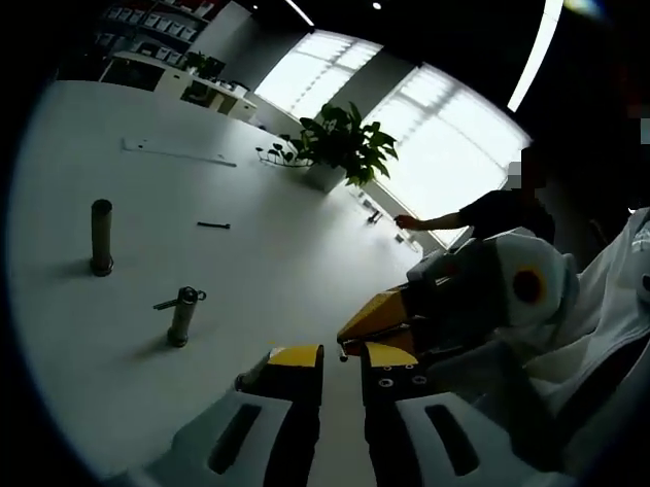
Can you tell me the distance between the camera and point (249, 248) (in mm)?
295

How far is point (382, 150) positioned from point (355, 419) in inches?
33.37

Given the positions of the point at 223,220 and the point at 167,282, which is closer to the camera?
the point at 167,282

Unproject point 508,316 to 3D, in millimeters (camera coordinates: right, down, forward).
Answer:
(139, 55, 116)

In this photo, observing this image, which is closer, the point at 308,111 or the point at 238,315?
the point at 238,315

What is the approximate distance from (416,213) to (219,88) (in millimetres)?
3218

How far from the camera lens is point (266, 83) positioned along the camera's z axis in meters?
3.16

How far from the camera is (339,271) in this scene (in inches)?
16.64

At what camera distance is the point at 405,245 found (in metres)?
1.24

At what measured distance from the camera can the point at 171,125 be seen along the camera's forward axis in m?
0.41

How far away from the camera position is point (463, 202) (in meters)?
2.01

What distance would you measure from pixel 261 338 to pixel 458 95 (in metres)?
3.04

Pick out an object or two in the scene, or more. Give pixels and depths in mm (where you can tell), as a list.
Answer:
- person (479, 214)
- loose cotter pin (213, 225): 274 mm
- plant (340, 147): 741 mm

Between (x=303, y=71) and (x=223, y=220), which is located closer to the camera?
(x=223, y=220)

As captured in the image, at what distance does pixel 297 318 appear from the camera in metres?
0.25

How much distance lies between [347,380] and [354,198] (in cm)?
116.4

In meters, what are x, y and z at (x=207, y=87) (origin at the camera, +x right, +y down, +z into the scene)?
(-2.138, -2.785, 2.711)

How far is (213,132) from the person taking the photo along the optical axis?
57.3cm
